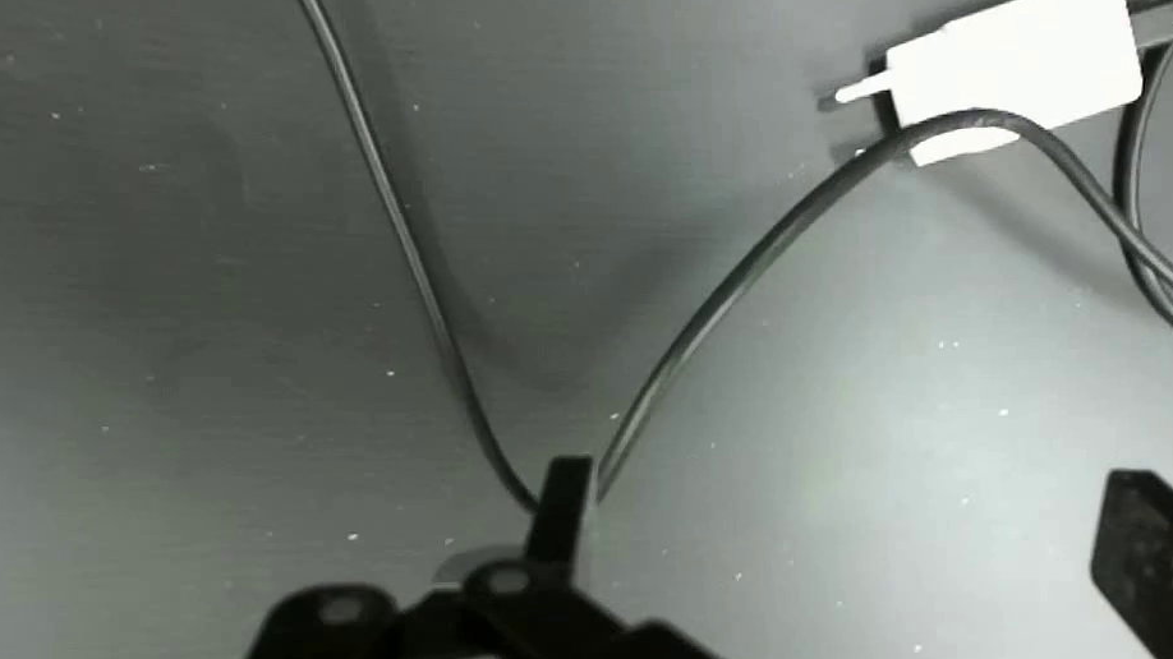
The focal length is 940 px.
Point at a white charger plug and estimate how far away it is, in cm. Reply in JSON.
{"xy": [1031, 59], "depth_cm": 27.2}
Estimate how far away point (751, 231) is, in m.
0.300
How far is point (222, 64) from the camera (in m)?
0.280
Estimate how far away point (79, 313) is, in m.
0.291
